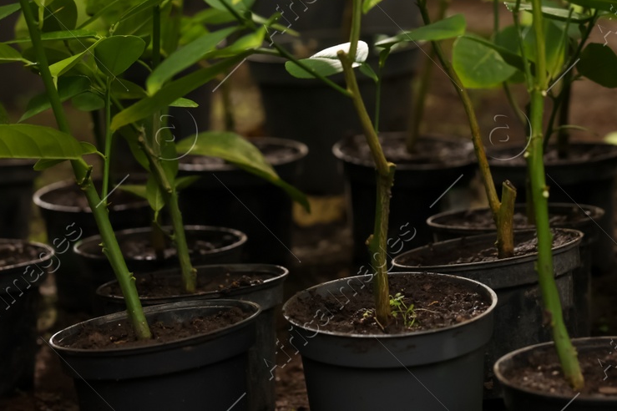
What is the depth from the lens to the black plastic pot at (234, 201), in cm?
224.4
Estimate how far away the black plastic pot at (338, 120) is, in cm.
261.4
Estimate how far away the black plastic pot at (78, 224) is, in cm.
218.1
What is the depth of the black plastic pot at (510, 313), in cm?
187.6
